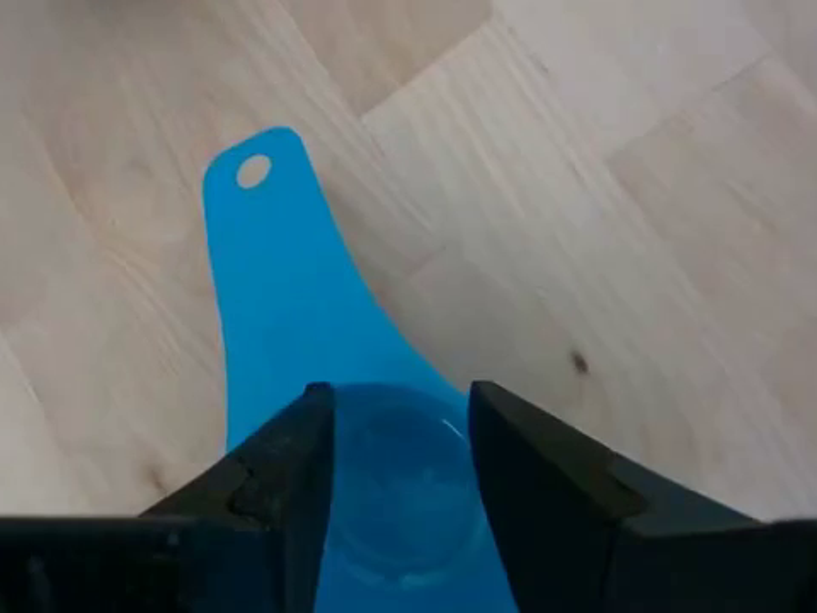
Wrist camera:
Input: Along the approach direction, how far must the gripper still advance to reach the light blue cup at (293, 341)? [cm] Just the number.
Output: 3.3
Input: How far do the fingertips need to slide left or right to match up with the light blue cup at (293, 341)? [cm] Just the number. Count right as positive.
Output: -2.4
